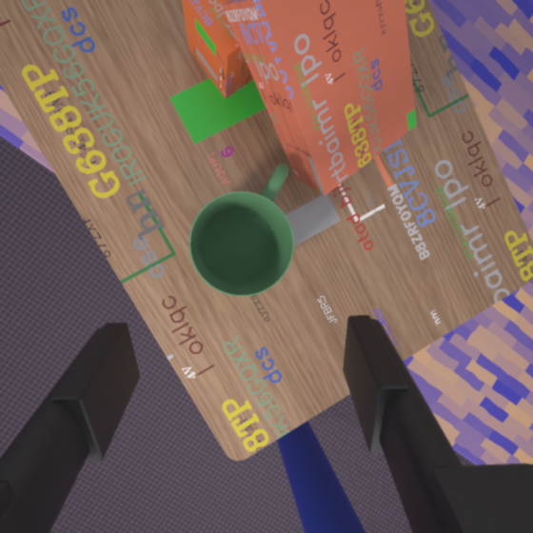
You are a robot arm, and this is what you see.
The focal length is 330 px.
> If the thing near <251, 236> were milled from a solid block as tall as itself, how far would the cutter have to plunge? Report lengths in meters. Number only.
0.065
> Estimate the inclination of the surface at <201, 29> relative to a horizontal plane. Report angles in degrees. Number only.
90
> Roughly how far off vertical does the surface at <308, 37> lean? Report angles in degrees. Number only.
54
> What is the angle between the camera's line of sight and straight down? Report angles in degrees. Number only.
9
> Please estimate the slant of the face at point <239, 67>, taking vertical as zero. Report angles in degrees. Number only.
0
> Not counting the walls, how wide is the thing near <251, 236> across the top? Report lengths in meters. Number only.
0.072
